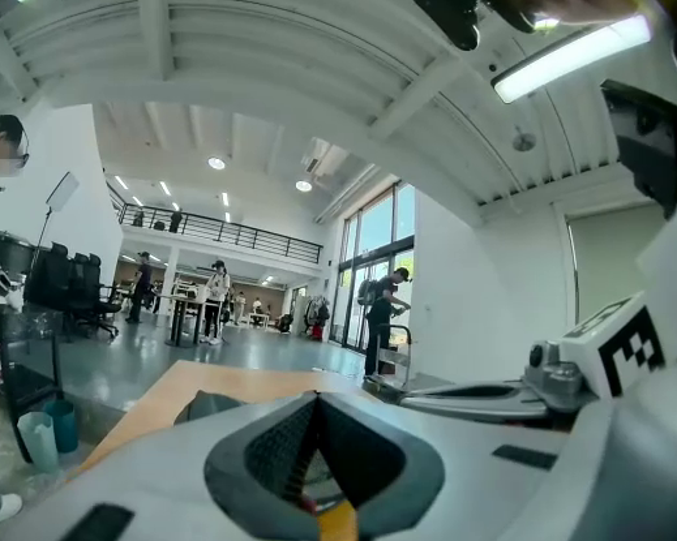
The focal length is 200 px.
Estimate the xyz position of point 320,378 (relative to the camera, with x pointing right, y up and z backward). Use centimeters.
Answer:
(-10.4, -67.9, -111.7)

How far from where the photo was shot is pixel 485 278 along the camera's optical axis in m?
2.488

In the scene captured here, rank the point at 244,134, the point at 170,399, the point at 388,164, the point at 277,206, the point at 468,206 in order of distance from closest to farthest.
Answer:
the point at 170,399 → the point at 388,164 → the point at 468,206 → the point at 244,134 → the point at 277,206

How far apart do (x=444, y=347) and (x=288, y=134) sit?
19.383 feet

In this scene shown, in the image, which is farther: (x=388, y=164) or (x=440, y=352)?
(x=440, y=352)

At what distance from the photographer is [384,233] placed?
17.278 ft

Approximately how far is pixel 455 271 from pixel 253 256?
225.48 inches

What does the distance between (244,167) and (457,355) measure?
24.991ft

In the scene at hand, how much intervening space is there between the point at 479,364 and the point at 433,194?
7.500 feet

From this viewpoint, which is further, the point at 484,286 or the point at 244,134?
the point at 244,134

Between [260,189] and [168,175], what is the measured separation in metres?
3.138

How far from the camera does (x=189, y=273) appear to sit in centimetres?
568.4

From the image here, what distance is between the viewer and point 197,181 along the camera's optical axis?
5338mm

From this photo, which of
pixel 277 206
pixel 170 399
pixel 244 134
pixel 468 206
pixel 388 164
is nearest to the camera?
pixel 170 399

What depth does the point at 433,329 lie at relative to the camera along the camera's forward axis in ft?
9.913

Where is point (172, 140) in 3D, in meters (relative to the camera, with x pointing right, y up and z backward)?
(-4.837, 4.195, -4.265)

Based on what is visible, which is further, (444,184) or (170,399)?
(444,184)

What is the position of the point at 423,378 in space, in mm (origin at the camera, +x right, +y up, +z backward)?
(1242, -1500, -2467)

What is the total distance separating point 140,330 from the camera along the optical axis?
252.0 cm

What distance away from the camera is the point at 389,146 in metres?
1.883

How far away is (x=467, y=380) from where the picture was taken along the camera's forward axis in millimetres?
2262

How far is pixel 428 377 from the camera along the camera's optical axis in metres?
2.568

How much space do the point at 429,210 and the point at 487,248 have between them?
4.737 feet
